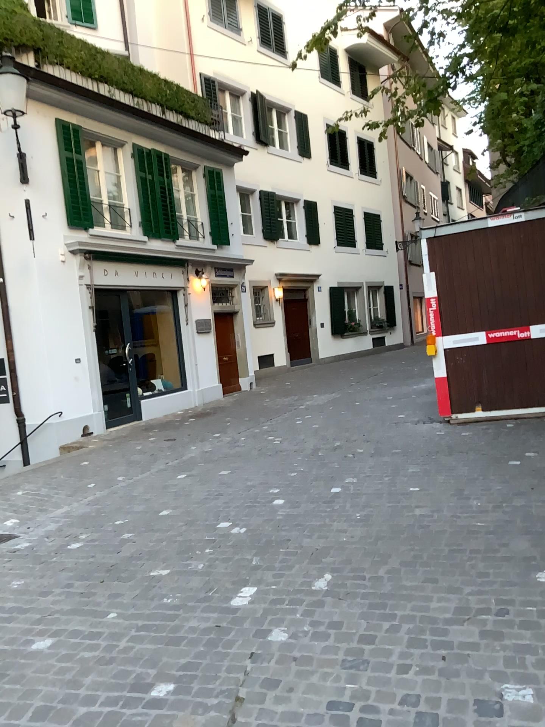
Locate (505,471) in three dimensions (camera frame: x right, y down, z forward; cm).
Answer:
(187, 93, 484)

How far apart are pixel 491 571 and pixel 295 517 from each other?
1.69 metres

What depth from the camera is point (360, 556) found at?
364cm

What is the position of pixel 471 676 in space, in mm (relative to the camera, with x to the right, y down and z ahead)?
(764, 1224, 2312)

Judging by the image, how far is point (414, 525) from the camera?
4.07 m

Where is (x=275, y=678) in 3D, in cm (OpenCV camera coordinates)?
(2, 131, 245)

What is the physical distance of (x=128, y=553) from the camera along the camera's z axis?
13.6ft

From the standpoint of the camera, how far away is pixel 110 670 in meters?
2.65

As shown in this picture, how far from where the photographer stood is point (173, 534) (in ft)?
14.7

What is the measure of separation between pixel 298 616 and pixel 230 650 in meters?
0.40

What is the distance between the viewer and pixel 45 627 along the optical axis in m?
3.14

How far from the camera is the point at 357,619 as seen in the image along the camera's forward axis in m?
2.84

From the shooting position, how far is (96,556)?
13.7 ft

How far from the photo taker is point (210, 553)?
3.98 meters
